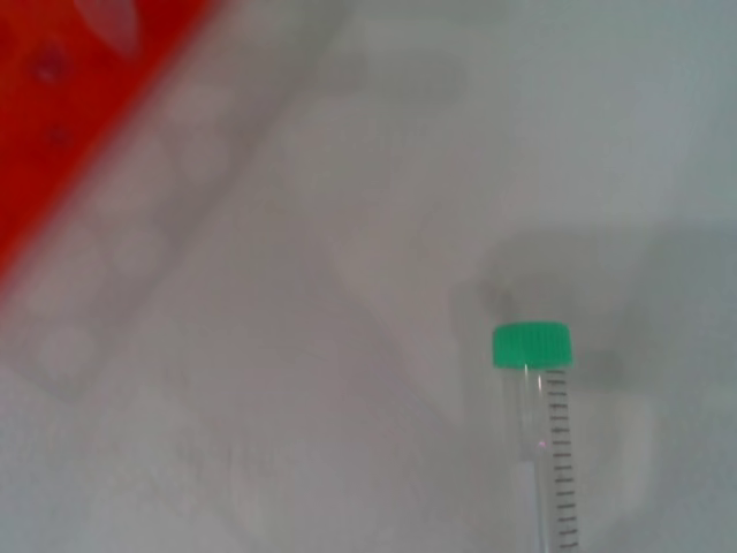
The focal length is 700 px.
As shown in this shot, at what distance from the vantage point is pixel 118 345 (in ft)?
0.839

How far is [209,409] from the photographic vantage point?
250 mm

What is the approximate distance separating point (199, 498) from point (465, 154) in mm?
163

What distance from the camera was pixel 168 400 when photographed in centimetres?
25.0

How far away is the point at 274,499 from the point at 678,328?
0.160m

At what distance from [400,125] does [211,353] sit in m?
0.117

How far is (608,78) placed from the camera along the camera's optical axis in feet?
0.958

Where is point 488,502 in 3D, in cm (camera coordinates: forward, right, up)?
(24.2, 3.9, -7.8)

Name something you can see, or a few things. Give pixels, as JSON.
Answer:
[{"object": "tube", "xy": [540, 438]}]

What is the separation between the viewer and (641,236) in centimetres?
27.3

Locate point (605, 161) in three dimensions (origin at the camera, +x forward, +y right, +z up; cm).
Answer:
(28.2, 9.2, 4.7)

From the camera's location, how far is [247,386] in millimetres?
253

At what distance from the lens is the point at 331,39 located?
29.5 cm

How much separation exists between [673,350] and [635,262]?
3.6cm

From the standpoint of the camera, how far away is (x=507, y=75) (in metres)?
0.290
